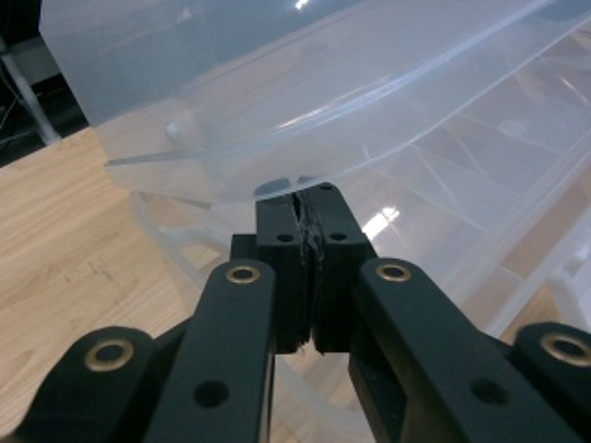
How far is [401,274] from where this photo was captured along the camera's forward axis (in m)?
0.083

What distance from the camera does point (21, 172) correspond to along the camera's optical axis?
40.0 cm

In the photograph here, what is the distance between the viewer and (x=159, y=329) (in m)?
0.272

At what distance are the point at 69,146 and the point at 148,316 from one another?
25.8 cm

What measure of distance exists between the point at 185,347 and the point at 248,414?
16mm

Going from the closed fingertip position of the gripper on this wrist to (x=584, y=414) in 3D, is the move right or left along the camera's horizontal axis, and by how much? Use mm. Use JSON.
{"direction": "right", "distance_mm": 35}

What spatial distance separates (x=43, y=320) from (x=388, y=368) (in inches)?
11.35

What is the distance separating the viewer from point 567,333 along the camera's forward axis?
2.58 inches

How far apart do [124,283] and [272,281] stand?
26.0 cm

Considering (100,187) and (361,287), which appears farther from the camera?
(100,187)

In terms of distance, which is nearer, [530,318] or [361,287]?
[361,287]

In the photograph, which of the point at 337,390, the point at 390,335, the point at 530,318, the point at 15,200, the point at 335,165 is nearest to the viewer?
the point at 390,335

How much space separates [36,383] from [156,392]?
250 mm

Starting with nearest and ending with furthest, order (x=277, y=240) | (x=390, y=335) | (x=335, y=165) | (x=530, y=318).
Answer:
(x=390, y=335)
(x=277, y=240)
(x=335, y=165)
(x=530, y=318)

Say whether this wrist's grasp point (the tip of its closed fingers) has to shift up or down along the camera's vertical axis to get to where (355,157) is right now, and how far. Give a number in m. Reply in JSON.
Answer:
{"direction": "up", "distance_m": 0.023}

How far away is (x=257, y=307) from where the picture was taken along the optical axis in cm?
7.0

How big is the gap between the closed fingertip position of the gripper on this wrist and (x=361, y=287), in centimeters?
3.5

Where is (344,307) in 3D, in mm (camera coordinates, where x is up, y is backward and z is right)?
(-19, -90, 11)

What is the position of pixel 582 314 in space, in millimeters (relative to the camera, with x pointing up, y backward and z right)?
(-45, -204, 139)

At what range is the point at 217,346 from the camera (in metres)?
0.060

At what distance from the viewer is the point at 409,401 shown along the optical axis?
0.062m

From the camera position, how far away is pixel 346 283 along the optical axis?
0.292ft

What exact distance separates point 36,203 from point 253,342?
0.390 metres

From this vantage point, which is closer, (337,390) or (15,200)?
(337,390)

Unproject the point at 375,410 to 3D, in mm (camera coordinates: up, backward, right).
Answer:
(-35, -75, 15)

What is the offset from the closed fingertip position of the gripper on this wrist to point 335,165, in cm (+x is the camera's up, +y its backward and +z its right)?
(2.0, -1.7, 1.1)

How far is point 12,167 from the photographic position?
0.407 m
